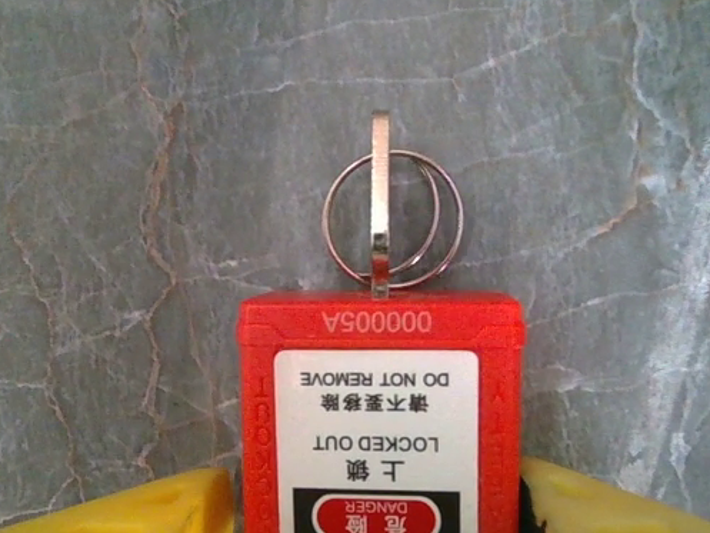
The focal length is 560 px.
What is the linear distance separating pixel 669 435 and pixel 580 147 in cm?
4.9

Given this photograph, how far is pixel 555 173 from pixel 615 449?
4.7 centimetres

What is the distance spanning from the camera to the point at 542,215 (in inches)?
3.65

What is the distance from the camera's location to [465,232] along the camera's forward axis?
94mm

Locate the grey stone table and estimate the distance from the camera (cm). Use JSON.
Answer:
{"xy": [59, 156], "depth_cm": 10.0}

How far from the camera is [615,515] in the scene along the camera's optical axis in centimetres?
7.0

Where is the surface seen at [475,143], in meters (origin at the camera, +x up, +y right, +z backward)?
(0.020, 0.020, -0.093)

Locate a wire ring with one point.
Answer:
(427,222)

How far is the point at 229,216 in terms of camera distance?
0.319ft

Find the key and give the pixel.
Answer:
(382, 199)

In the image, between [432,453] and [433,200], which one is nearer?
[432,453]

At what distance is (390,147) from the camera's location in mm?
95

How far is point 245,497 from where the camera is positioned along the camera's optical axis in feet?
0.254

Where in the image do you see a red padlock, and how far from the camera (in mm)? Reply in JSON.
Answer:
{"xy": [379, 453], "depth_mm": 75}

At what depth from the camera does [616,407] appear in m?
0.092

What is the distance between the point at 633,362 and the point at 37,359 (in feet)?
0.340

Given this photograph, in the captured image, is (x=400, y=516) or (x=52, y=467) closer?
(x=400, y=516)

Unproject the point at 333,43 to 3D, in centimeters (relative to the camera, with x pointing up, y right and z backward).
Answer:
(3.7, -0.4, -9.5)

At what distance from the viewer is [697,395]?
0.091 m

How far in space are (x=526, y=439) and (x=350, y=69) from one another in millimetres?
69
